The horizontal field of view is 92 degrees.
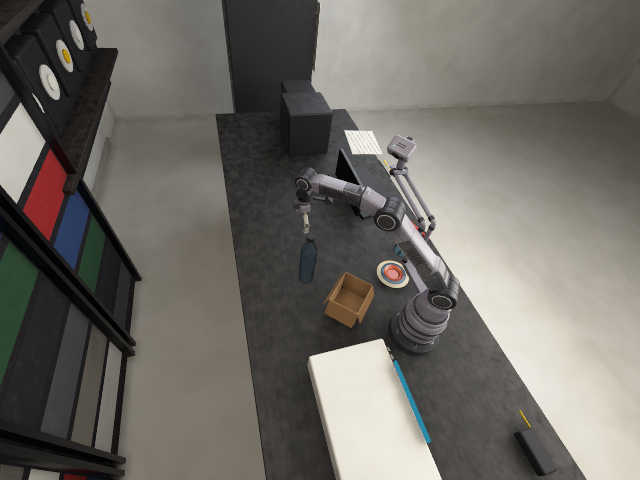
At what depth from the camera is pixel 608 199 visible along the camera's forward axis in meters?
3.607

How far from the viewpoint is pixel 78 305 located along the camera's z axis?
144.9 centimetres

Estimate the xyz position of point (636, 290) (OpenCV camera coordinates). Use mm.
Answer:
(2802, 447, 2748)

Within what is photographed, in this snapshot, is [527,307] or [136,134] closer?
[527,307]

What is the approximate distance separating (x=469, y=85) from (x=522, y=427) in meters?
4.748

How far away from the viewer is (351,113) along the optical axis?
4.300 metres

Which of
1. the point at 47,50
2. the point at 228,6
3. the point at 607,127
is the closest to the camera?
the point at 47,50

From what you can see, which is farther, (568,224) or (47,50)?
(568,224)

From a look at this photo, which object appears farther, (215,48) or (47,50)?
(215,48)

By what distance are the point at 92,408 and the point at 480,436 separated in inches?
65.94

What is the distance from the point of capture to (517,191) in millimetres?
3522

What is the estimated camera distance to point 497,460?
1.060 m

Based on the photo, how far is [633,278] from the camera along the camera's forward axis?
283.8cm

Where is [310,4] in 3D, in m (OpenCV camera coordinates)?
(-0.073, -1.811, 2.388)

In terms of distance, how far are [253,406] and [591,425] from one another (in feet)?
7.001

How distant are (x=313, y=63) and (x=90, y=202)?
2078mm

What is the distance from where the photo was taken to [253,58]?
2.562m

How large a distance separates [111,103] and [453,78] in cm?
438.0

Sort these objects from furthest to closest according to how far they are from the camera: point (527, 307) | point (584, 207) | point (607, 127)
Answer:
1. point (607, 127)
2. point (584, 207)
3. point (527, 307)

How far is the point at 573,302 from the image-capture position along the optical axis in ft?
8.496

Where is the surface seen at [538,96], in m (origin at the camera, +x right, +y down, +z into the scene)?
(3.578, -2.350, 5.083)

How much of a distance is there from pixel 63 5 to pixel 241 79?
1180 mm

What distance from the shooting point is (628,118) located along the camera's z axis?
5.188 meters
